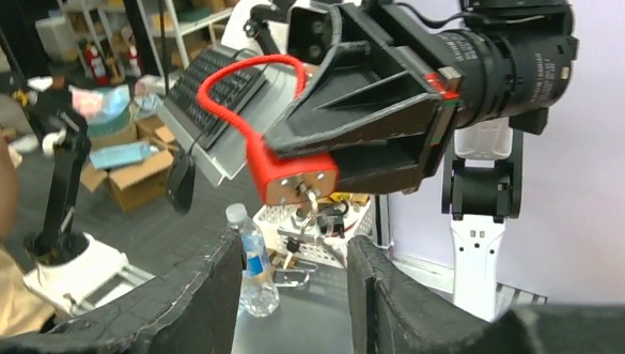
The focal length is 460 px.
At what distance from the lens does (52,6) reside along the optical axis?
4.495 metres

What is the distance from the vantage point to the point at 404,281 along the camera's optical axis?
0.321 ft

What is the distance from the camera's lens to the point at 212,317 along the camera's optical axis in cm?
10.5

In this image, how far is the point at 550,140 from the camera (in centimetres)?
63.8

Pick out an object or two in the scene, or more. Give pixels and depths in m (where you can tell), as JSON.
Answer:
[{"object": "key", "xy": [313, 210]}, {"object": "lock", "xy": [291, 174], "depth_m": 0.186}]

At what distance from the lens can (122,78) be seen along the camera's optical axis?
464.1 centimetres

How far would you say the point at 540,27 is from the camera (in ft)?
0.915

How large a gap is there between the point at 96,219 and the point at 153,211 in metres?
0.337

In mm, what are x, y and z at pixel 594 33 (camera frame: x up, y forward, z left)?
(171, 545, -337)

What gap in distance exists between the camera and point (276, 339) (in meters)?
0.776

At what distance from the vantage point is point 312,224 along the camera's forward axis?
3.278 ft

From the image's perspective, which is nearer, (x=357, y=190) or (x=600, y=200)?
(x=357, y=190)

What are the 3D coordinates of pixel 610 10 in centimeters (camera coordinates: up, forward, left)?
(19.1, 52.6, -34.3)

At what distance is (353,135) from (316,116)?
0.068 feet

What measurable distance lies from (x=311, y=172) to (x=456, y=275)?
0.411 m

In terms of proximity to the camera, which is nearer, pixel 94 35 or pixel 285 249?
pixel 285 249

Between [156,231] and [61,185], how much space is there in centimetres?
168.1

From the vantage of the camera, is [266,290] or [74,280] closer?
[266,290]
